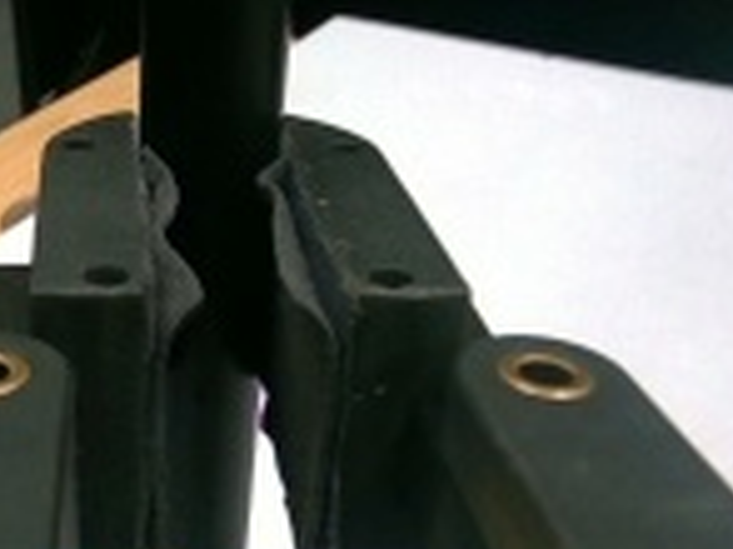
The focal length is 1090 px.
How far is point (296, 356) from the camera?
0.298 ft

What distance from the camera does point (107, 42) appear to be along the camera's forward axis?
1475 millimetres

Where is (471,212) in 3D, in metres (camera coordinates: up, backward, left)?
(0.027, -0.480, -0.042)

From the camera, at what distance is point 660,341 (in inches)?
16.16

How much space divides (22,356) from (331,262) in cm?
2.6

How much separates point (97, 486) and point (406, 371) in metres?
0.03

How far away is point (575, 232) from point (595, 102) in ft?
0.44

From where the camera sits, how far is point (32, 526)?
0.194 feet

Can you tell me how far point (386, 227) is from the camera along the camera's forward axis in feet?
0.30

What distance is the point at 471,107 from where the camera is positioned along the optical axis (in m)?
0.57

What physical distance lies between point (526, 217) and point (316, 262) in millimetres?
397

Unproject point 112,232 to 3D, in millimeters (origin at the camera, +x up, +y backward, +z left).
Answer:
(3, -86, 21)

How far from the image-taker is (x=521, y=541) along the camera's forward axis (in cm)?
6.9

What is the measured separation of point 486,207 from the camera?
48.4cm

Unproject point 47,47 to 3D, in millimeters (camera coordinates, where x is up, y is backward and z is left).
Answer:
(335, -1531, 466)

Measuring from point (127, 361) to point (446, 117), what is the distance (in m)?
0.49

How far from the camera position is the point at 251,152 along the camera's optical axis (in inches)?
3.98

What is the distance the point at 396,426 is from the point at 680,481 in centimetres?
2.2
